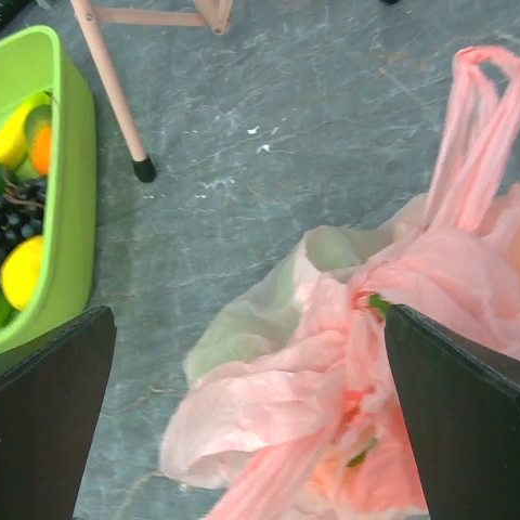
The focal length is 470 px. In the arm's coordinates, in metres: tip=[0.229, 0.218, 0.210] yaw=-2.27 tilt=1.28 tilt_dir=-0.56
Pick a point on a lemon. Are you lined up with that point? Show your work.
Lemon: at (21, 268)
Spot straight below the gripper: (315, 348)
Gap right in the image ≈ -0.286 m
Gap up in the image ≈ 0.102 m
Image right, in the arm's axes = (cos(yaw), sin(yaw)) = (cos(-2.27), sin(-2.27)) = (-0.644, -0.765)
Image up, in the arm's axes = (-sin(yaw), cos(yaw)) = (0.765, -0.644)
Move = gap right × image right + gap up × image up = -0.286 × (-0.644, -0.765) + 0.102 × (0.765, -0.644) = (0.262, 0.153) m
Target = tip + move = (0.229, 0.218) + (0.262, 0.153) = (0.491, 0.371) m
Distance to move = √(0.262² + 0.153²) = 0.303 m
Lined up (within 0.02 m)? 0.303 ≥ 0.02, so no
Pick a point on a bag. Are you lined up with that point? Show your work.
Bag: at (270, 414)
Spot straight below the gripper: (315, 348)
Gap right in the image ≈ -0.024 m
Gap up in the image ≈ -0.027 m
Image right, in the arm's axes = (cos(yaw), sin(yaw)) = (cos(-2.27), sin(-2.27)) = (-0.644, -0.765)
Image up, in the arm's axes = (-sin(yaw), cos(yaw)) = (0.765, -0.644)
Move = gap right × image right + gap up × image up = -0.024 × (-0.644, -0.765) + (-0.027) × (0.765, -0.644) = (-0.005, 0.036) m
Target = tip + move = (0.229, 0.218) + (-0.005, 0.036) = (0.224, 0.254) m
Distance to move = √((-0.005)² + 0.036²) = 0.036 m
Lined up (within 0.02 m)? 0.036 ≥ 0.02, so no
